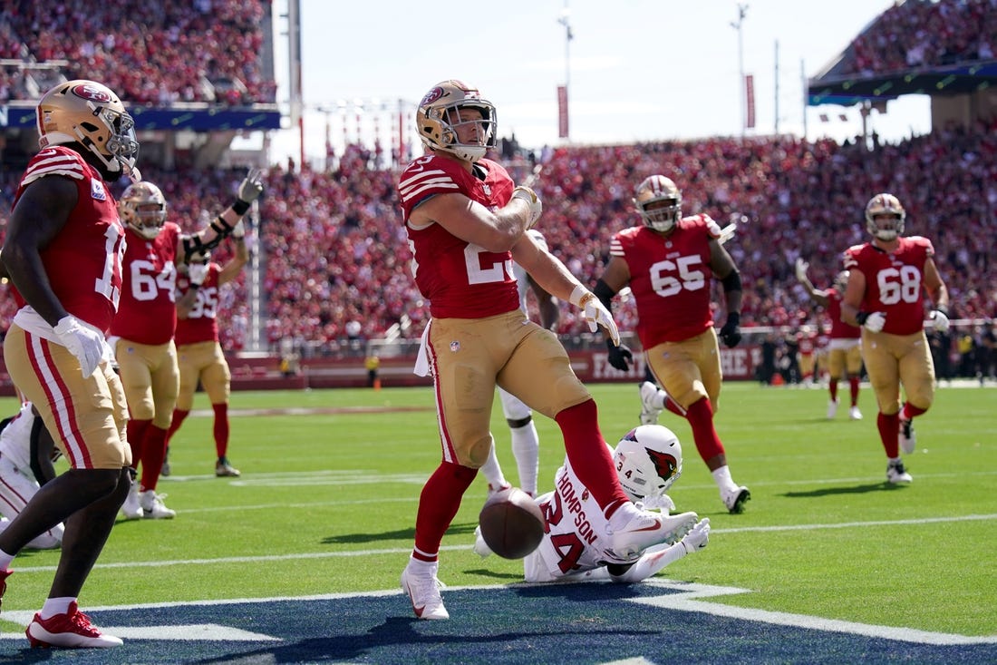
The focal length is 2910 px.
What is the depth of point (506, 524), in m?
10.937
